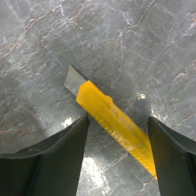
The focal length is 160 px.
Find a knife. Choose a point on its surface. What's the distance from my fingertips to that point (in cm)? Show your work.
Where the fingertips would meet: pixel (117, 120), depth ~ 14.9 cm
Knife: pixel (112, 122), depth ~ 14.4 cm
Ahead = object depth - fingertip depth = 14.4 - 14.9 = -0.5 cm
Right of the fingertips ~ -0.5 cm
Down from the fingertips ~ 0.1 cm
Distance = sqrt(ahead**2 + right**2 + down**2) = sqrt((-0.5)**2 + (-0.5)**2 + 0.1**2) = 0.7 cm
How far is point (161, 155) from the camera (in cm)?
10.6
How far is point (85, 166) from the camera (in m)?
0.156
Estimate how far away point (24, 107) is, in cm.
15.3
